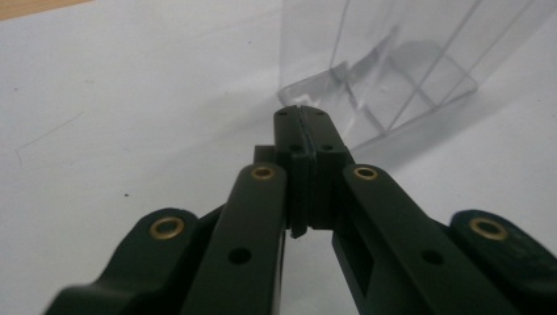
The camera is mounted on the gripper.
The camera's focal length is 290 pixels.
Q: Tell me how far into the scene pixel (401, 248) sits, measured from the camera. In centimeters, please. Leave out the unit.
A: 5.6
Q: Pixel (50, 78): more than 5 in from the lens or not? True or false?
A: True
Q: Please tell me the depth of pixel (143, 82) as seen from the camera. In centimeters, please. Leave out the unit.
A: 17.8
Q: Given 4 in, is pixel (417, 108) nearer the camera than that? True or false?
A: False
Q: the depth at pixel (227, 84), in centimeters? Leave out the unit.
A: 18.0
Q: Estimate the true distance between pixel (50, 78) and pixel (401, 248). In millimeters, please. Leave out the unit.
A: 215
